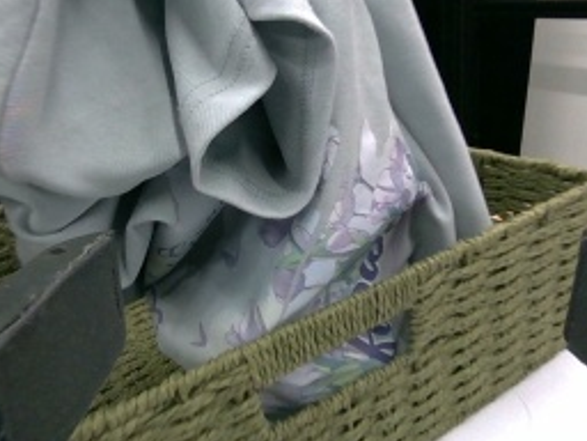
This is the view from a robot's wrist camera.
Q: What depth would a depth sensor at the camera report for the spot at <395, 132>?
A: The range from the camera to the spot at <395, 132> is 8.2 inches.
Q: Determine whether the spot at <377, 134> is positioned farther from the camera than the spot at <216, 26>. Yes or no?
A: Yes.
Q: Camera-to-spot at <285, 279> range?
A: The depth of the spot at <285, 279> is 7.9 inches.
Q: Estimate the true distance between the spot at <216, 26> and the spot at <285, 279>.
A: distance from the spot at <216, 26> to the spot at <285, 279> is roughly 3.8 inches
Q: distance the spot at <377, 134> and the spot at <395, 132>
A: The 3D distance between the spot at <377, 134> and the spot at <395, 132> comes to 0.5 inches.
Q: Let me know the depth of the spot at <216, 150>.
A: The camera sees the spot at <216, 150> at a depth of 6.8 inches.
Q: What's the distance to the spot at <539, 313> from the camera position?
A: The spot at <539, 313> is at a depth of 11.3 inches.
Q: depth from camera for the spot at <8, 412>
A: The camera sees the spot at <8, 412> at a depth of 2.4 inches.
